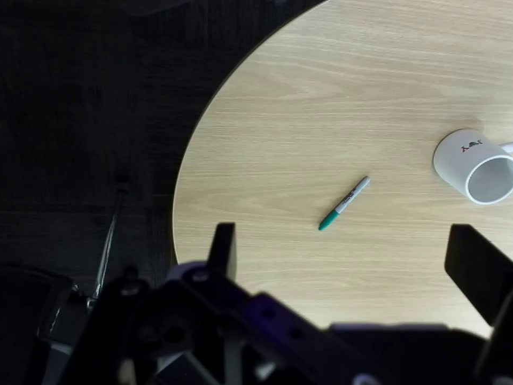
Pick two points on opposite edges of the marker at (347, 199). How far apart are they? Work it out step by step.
True span ≈ 13.0 cm
Edges: (319, 229), (368, 177)
Span in the image = √((368 - 319)² + (229 - 177)²) = 71 px
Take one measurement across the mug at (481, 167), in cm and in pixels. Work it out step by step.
True span ≈ 10.3 cm
Edges: (474, 202), (488, 139)
Span in the image = √((488 - 474)² + (202 - 139)²) = 65 px
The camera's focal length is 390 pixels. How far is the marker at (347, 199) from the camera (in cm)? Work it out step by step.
Depth = focal length · true span / span in the image = 390 · 13.0 / 71 = 71.4 cm
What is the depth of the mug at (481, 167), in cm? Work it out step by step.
Depth = focal length · true span / span in the image = 390 · 10.3 / 65 = 61.8 cm
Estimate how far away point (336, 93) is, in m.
0.630
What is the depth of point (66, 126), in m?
1.375
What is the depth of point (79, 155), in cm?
143.1
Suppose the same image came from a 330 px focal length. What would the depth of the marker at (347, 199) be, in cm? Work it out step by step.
Depth = focal length · true span / span in the image = 330 · 13.0 / 71 = 60.4 cm
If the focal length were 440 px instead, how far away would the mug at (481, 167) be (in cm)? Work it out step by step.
Depth = focal length · true span / span in the image = 440 · 10.3 / 65 = 69.7 cm
